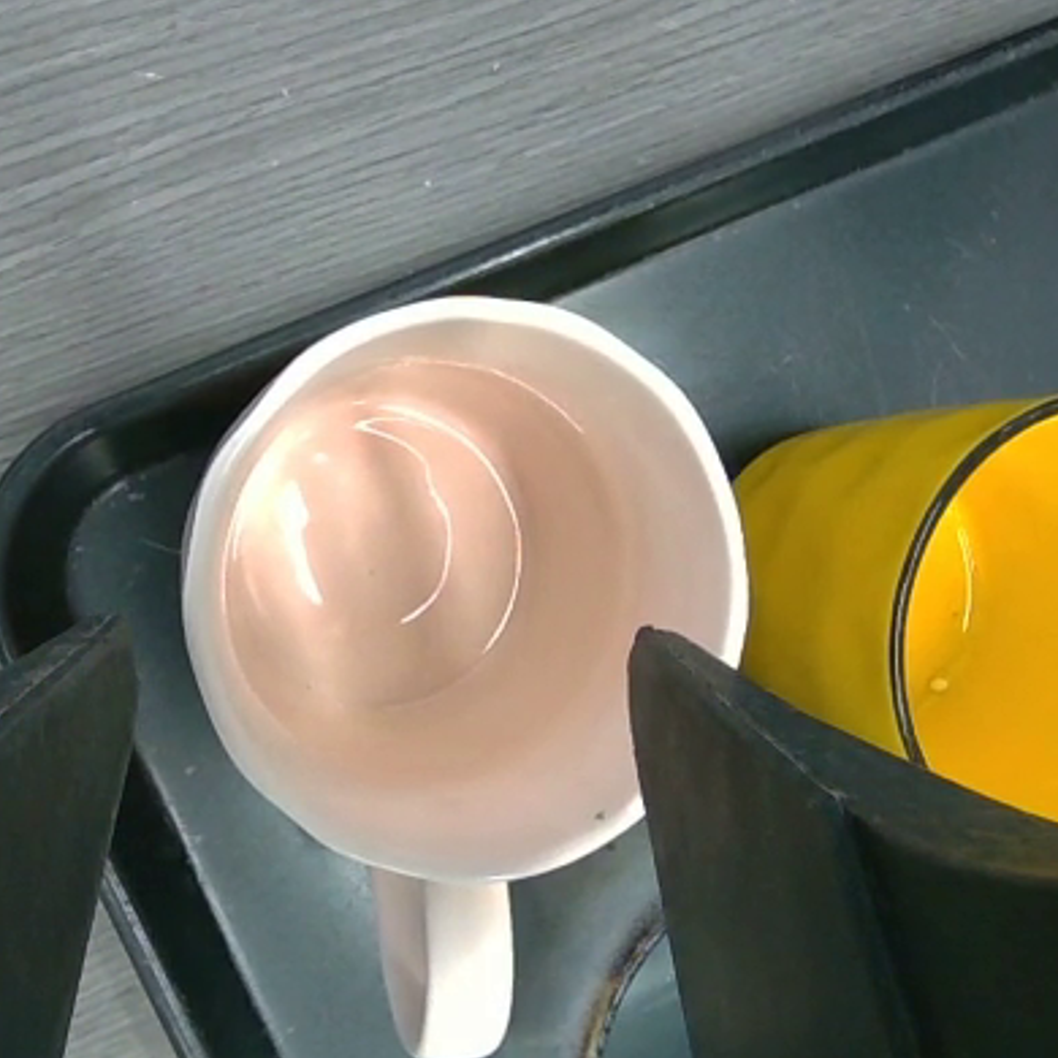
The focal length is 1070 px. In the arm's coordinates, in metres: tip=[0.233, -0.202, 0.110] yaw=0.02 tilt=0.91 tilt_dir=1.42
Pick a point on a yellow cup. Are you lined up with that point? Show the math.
Yellow cup: at (1010, 592)
Spot straight below the gripper: (295, 603)
Error right in the picture ≈ 0.167 m
Error up in the picture ≈ 0.004 m
Picture right, in the arm's axes = (cos(yaw), sin(yaw)) = (cos(0.02), sin(0.02)) = (1.000, 0.020)
Picture up, in the arm's axes = (-sin(yaw), cos(yaw)) = (-0.020, 1.000)
Move = error right × picture right + error up × picture up = 0.167 × (1.000, 0.020) + 0.004 × (-0.020, 1.000) = (0.167, 0.007) m
Goal = tip + move = (0.233, -0.202) + (0.167, 0.007) = (0.400, -0.195) m
Length of the move = √(0.167² + 0.007²) = 0.167 m
Lined up (within 0.02 m)? 0.167 ≥ 0.02, so no
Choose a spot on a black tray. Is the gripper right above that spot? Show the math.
Black tray: at (1029, 221)
Spot straight below the gripper: (295, 603)
Error right in the picture ≈ 0.191 m
Error up in the picture ≈ 0.099 m
Picture right, in the arm's axes = (cos(yaw), sin(yaw)) = (cos(0.02), sin(0.02)) = (1.000, 0.020)
Picture up, in the arm's axes = (-sin(yaw), cos(yaw)) = (-0.020, 1.000)
Move = error right × picture right + error up × picture up = 0.191 × (1.000, 0.020) + 0.099 × (-0.020, 1.000) = (0.189, 0.103) m
Goal = tip + move = (0.233, -0.202) + (0.189, 0.103) = (0.422, -0.099) m
Length of the move = √(0.189² + 0.103²) = 0.215 m
Lined up (within 0.02 m)? 0.215 ≥ 0.02, so no
